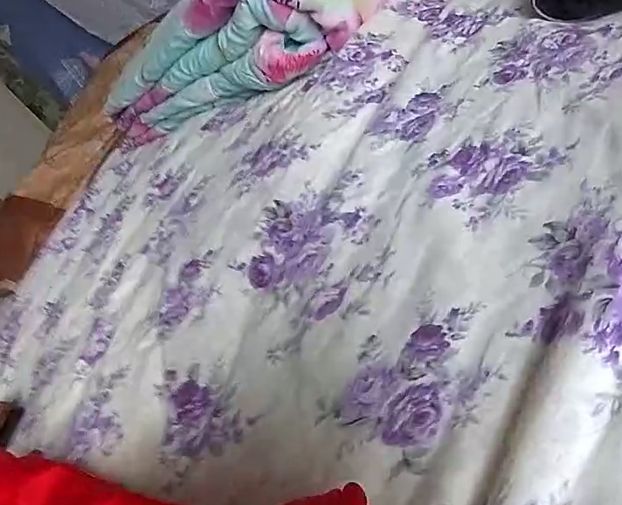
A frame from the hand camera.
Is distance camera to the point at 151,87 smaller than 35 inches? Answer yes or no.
Yes.

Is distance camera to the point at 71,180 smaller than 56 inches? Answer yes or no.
Yes.

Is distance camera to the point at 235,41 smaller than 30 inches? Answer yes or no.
Yes.

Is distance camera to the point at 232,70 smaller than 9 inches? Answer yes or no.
No.

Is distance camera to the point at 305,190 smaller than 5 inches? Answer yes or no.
No.

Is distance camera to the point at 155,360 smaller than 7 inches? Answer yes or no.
No.

